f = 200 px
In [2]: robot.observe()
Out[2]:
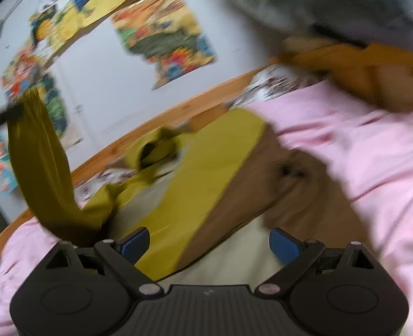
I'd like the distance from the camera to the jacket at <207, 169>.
372mm
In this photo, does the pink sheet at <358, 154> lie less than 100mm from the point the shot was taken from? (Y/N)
N
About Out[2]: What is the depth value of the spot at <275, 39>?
582mm
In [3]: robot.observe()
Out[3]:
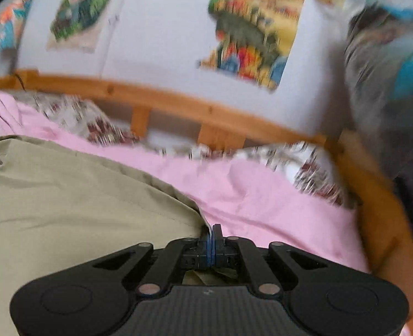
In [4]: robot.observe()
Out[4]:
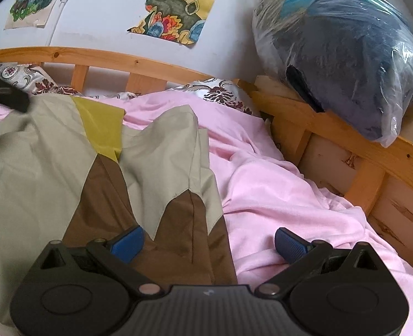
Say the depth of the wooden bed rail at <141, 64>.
526mm
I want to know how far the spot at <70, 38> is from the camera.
475mm
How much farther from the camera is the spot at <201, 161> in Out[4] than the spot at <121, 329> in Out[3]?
152mm
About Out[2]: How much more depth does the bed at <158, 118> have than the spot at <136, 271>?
549mm
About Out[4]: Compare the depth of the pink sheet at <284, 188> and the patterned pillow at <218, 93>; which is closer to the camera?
the pink sheet
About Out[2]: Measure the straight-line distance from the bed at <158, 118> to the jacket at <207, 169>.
323mm
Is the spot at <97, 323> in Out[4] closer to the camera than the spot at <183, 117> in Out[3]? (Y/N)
Y
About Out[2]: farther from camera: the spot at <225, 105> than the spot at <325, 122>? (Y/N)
Y
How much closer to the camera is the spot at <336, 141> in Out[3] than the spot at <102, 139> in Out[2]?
217mm
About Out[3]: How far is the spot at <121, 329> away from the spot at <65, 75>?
694mm
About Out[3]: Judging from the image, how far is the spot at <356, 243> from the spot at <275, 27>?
566mm
